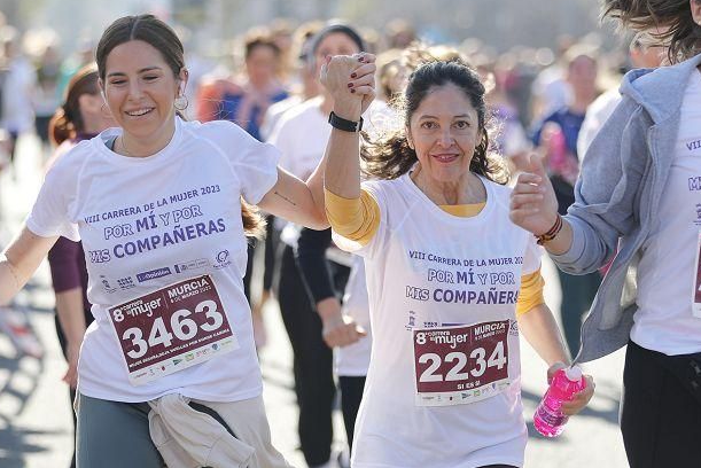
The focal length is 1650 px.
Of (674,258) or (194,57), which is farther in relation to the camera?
(194,57)

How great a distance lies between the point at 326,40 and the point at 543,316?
8.55ft

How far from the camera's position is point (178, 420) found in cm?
412

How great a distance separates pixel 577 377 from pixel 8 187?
2083cm

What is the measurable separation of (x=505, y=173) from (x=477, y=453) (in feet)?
2.83

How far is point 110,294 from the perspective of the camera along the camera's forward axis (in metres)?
4.26

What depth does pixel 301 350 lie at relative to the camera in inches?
259

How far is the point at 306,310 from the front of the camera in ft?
21.4

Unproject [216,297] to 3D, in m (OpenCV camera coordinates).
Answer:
(-0.34, 0.16, 4.23)

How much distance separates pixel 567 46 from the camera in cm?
2211

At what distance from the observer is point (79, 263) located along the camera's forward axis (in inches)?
217

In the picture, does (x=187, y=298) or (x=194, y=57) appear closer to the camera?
(x=187, y=298)

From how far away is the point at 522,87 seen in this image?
27.7m

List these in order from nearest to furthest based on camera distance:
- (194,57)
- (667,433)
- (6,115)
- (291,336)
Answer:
(667,433), (291,336), (6,115), (194,57)

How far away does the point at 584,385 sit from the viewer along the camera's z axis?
4160 mm

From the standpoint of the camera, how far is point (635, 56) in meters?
7.36

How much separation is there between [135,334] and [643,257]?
4.25 ft

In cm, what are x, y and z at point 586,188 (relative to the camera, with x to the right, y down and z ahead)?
(60, -12, 420)

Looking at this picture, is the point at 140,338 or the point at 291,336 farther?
the point at 291,336

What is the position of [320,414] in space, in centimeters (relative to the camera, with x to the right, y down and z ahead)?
(-12, 72, 658)

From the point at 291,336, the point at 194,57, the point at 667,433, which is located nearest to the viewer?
the point at 667,433

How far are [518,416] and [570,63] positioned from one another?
5565 mm

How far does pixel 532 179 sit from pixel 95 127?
2554 millimetres
